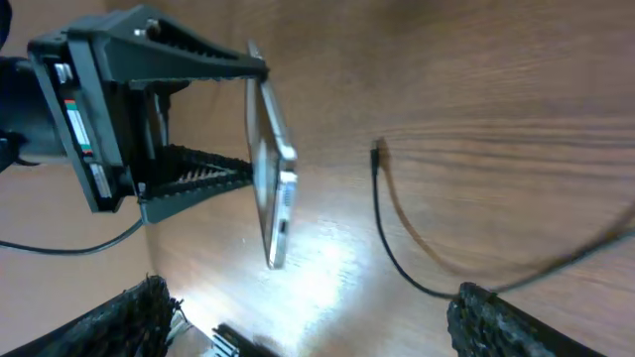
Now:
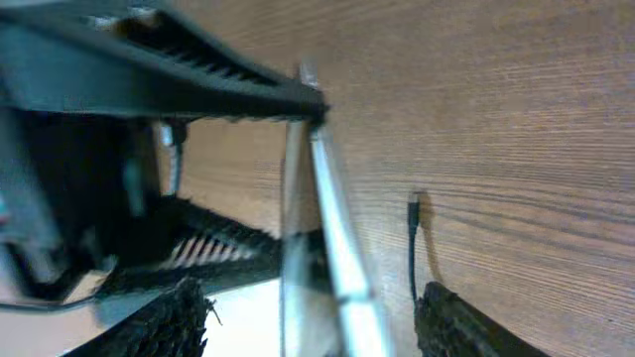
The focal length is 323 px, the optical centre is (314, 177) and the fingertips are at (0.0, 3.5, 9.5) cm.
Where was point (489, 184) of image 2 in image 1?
[428, 126]
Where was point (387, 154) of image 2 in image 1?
[350, 111]
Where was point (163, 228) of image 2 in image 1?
[171, 164]
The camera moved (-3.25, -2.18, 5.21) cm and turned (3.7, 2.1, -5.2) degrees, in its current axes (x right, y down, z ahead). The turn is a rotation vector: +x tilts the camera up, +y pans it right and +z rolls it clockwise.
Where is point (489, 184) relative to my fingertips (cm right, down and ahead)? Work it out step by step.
In image 1: (428, 126)
Lens distortion: small
Corrected for the turn = (428, 126) rotated by (-3.7, -2.1, 5.2) degrees = (417, 157)
Disparity in x = 417 - 489 = -72 px
Pixels from centre = 417 - 314 = 103 px
Depth = (focal length * move right - pixels from centre * move ahead) / disparity = (323 * (-3.25) - 103 * 5.21) / (-72) = (-1049.75 - 536.63) / (-72) = -1586.38 / (-72) = 22.0 cm
Right of the camera = (x - centre x) * depth / focal length = (489 - 314) * 22.0 / 323 = 11.9 cm
Down from the camera = (y - centre y) * depth / focal length = (184 - 177) * 22.0 / 323 = 0.5 cm
From the fingertips = (right, down, depth) - fingertips = (11.9, 0.5, 22.0) - (0.0, 3.5, 9.5) = (11.9, -3.0, 12.5) cm
Between the fingers? no
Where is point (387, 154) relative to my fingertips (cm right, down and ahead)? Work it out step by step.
In image 1: (350, 111)
Lens distortion: small
Corrected for the turn = (350, 111) rotated by (-3.7, -2.1, 5.2) degrees = (343, 136)
Disparity in x = 343 - 387 = -44 px
Pixels from centre = 343 - 314 = 29 px
Depth = (focal length * move right - pixels from centre * move ahead) / disparity = (323 * (-3.25) - 29 * 5.21) / (-44) = (-1049.75 - 151.09) / (-44) = -1200.84 / (-44) = 27.3 cm
Right of the camera = (x - centre x) * depth / focal length = (387 - 314) * 27.3 / 323 = 6.2 cm
Down from the camera = (y - centre y) * depth / focal length = (154 - 177) * 27.3 / 323 = -1.9 cm
From the fingertips = (right, down, depth) - fingertips = (6.2, -1.9, 27.3) - (0.0, 3.5, 9.5) = (6.2, -5.4, 17.8) cm
Between the fingers? no
